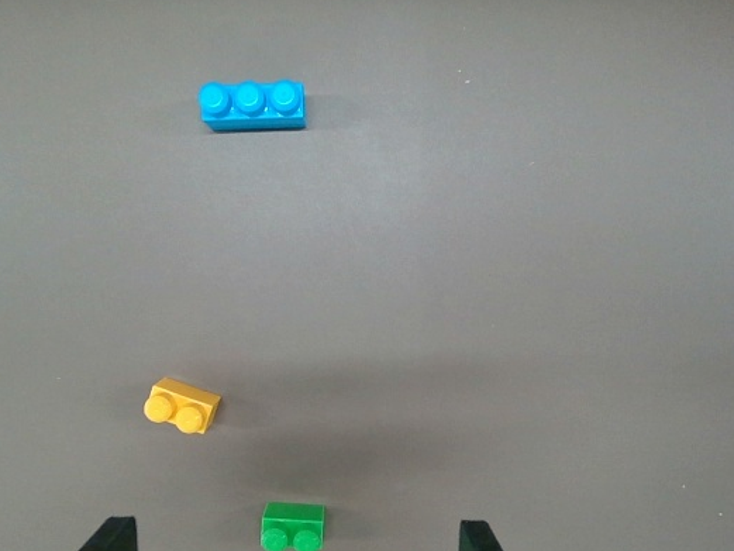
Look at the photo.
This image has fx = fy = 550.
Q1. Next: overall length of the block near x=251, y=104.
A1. 93 mm

